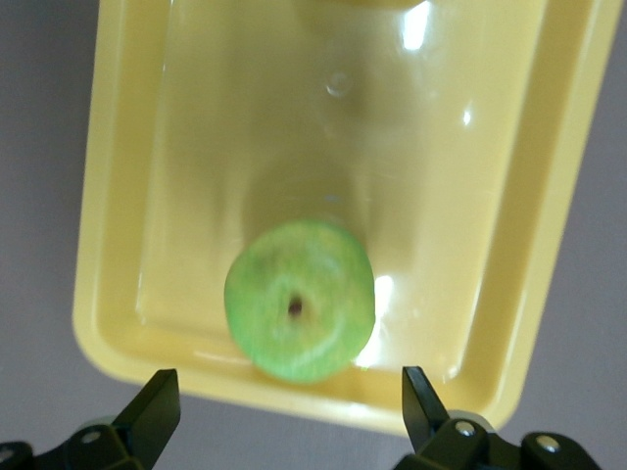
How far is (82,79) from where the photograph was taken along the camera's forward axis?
236mm

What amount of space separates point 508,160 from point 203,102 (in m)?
0.186

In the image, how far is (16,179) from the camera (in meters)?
0.247

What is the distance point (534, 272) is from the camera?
0.668 ft

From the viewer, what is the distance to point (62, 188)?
0.246 metres

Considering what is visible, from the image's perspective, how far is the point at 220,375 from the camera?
22.4 cm

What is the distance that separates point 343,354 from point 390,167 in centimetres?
11.4

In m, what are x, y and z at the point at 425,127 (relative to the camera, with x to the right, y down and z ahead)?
(0.065, -0.064, 0.223)

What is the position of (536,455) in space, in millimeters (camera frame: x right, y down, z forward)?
(53, 53, 91)

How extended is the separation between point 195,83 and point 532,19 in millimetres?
198

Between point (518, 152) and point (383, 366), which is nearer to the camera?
point (518, 152)

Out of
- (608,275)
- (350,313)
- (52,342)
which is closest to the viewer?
(350,313)

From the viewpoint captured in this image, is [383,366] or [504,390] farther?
[383,366]

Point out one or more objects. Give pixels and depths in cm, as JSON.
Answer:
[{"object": "green apple", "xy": [301, 301], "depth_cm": 17.1}]

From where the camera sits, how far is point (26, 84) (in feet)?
0.784

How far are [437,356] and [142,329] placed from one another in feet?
0.621

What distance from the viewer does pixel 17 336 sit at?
0.260 m

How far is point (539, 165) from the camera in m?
0.204
